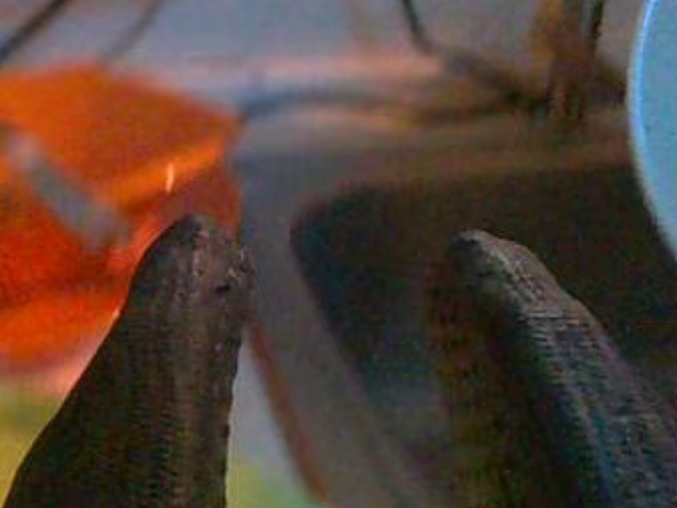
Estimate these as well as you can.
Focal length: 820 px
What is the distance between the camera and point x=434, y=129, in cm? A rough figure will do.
54 cm
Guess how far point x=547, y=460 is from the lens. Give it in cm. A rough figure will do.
7 cm
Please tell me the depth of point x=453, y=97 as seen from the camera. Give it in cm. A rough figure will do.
55 cm
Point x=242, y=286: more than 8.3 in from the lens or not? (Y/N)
N
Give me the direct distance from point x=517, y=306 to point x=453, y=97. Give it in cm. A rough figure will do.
49 cm
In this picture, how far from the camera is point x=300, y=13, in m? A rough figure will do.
0.52 m
